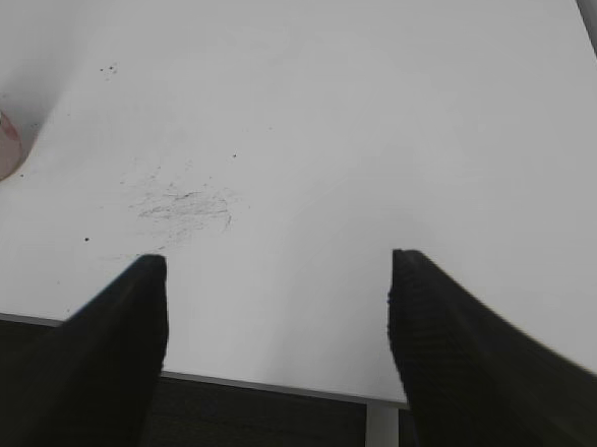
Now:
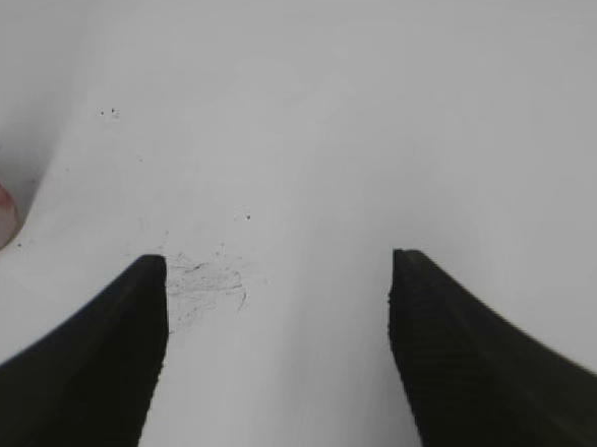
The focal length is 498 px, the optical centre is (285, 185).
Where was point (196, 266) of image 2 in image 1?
[186, 195]
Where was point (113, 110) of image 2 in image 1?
[111, 67]
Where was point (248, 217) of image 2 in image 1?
[234, 156]
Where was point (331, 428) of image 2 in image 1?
[305, 323]
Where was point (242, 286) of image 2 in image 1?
[228, 211]
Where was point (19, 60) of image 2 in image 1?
[26, 25]
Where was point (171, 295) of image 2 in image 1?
[162, 217]
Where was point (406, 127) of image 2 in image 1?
[378, 86]
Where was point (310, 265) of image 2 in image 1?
[290, 195]
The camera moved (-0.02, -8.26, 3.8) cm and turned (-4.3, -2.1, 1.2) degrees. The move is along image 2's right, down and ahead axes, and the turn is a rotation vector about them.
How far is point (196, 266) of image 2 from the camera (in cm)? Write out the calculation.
Match in image 1: (186, 195)
Lens distortion: small
With the camera's turn undone = (186, 195) rotated by (4.3, 2.1, -1.2) degrees = (205, 160)
Parallax in y = 160 - 266 = -106 px
Pixels from centre = 160 - 185 = -25 px
Depth = (focal length * move down - pixels from centre * move ahead) / parallax = (498 * (-8.26) - (-25) * 3.8) / (-106) = (-4113.48 - (-95)) / (-106) = -4018.48 / (-106) = 37.9 cm
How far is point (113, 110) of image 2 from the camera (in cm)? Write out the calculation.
Match in image 1: (111, 67)
Lens distortion: small
With the camera's turn undone = (111, 67) rotated by (4.3, 2.1, -1.2) degrees = (125, 32)
Parallax in y = 32 - 110 = -78 px
Pixels from centre = 32 - 185 = -153 px
Depth = (focal length * move down - pixels from centre * move ahead) / parallax = (498 * (-8.26) - (-153) * 3.8) / (-78) = (-4113.48 - (-581.4)) / (-78) = -3532.08 / (-78) = 45.3 cm
